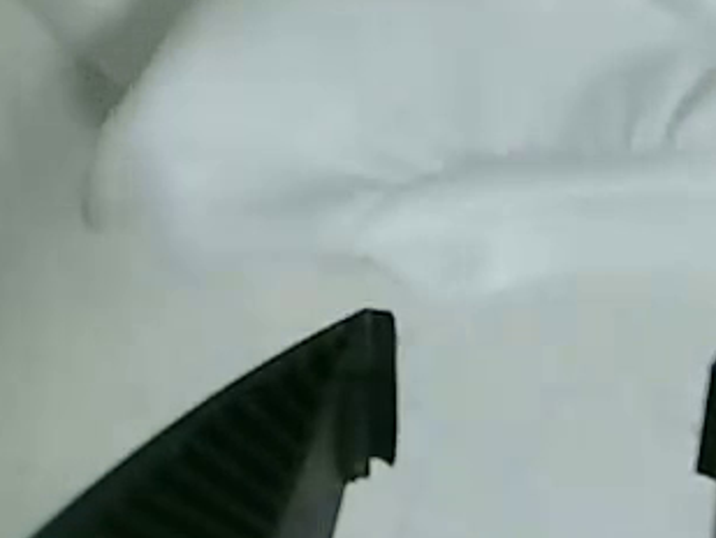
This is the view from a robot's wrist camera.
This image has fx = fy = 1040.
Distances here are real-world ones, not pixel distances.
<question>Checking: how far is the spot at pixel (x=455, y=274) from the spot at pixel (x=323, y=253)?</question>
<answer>My estimate is 2.7cm.</answer>
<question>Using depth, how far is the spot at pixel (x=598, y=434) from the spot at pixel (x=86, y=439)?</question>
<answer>Somewhere around 10.4cm.</answer>
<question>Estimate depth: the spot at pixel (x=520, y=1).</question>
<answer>It's 19.5cm away.</answer>
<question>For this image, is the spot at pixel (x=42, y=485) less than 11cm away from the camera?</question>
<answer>No</answer>
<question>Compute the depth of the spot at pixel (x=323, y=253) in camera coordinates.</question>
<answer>Around 20.8cm.</answer>
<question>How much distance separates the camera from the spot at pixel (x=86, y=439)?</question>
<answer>21.9cm from the camera.</answer>
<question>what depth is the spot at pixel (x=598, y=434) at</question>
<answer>About 21.6cm from the camera.</answer>
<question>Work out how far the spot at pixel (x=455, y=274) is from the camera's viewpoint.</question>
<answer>It's 20.8cm away.</answer>
